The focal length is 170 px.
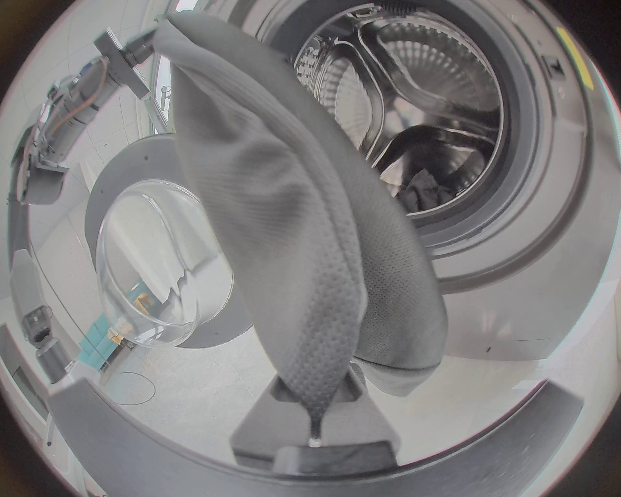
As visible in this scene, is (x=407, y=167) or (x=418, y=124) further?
(x=407, y=167)

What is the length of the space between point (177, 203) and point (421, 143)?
0.51 m

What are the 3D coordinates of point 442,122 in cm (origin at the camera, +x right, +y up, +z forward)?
(28.2, 27.1, 24.7)

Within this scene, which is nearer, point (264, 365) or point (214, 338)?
point (214, 338)

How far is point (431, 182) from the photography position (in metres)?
0.23

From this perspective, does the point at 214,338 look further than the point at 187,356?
No

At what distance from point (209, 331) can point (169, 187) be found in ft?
0.96

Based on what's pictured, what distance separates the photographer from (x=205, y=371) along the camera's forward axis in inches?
22.37

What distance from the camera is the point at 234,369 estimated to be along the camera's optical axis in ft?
1.74

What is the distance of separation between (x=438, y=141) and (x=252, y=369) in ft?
2.83

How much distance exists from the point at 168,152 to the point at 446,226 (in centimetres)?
40.3

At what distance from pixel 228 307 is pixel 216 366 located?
0.54 metres

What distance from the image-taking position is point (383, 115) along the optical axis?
11.86 inches

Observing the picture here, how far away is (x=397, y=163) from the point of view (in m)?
0.38

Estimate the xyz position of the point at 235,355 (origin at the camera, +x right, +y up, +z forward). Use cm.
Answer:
(-31.9, -44.4, 59.5)

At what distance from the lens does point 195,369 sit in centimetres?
60.7

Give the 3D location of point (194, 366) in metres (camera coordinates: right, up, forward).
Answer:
(-0.586, -0.588, 0.624)

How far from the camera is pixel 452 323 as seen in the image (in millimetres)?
210

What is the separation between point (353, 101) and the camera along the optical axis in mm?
324

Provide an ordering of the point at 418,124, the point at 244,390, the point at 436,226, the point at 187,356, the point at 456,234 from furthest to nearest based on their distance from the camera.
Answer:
the point at 187,356, the point at 244,390, the point at 418,124, the point at 436,226, the point at 456,234

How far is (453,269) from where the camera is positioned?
0.17 meters

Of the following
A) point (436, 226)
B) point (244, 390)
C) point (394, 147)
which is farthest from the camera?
point (244, 390)

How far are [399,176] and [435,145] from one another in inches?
5.15
